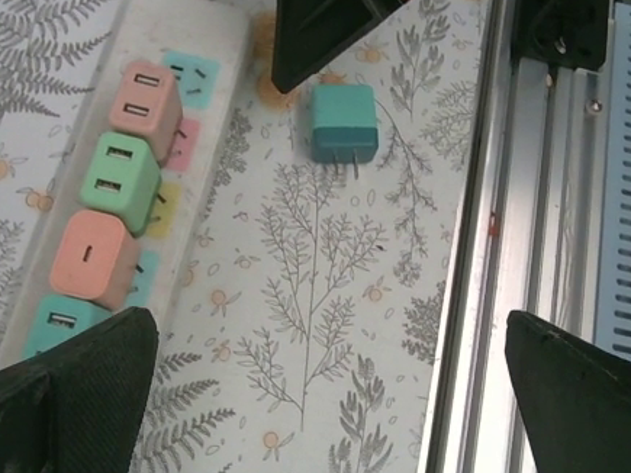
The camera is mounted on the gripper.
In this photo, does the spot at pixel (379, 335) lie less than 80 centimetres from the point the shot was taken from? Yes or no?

Yes

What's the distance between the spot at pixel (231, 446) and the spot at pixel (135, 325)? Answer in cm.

It's about 21.3 centimetres.

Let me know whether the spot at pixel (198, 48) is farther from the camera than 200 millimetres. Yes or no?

Yes

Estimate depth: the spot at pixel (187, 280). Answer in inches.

I'd estimate 13.6 inches.

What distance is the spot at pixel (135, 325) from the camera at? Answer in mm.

Maybe 134 millimetres.

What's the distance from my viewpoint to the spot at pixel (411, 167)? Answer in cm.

Roughly 38.3 centimetres from the viewpoint.

